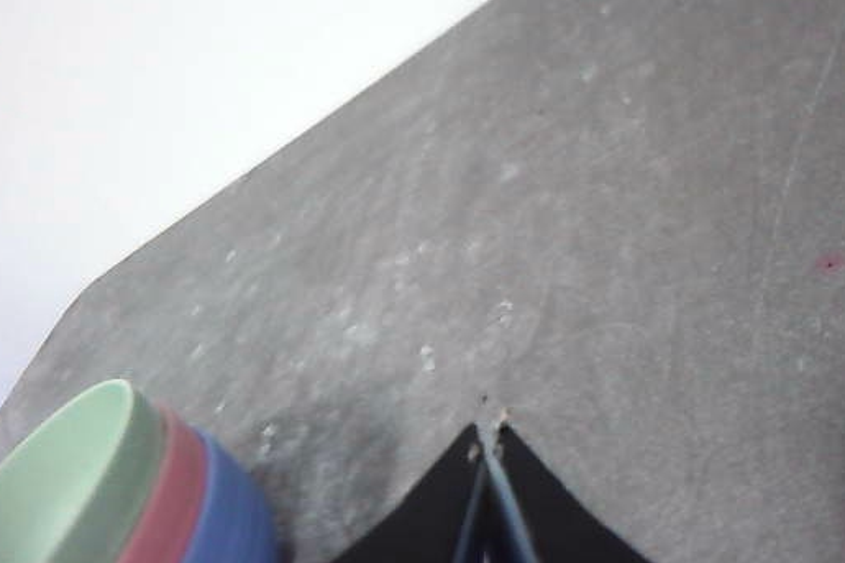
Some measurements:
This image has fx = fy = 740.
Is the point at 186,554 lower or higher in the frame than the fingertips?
Lower.
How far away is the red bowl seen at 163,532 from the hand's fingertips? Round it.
19 centimetres.
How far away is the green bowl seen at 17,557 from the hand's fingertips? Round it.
33 centimetres.
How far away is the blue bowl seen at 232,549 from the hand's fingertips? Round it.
20 centimetres.
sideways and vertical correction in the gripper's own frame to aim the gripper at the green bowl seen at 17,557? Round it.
Left by 22 centimetres / down by 17 centimetres.
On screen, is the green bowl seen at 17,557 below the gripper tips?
Yes.
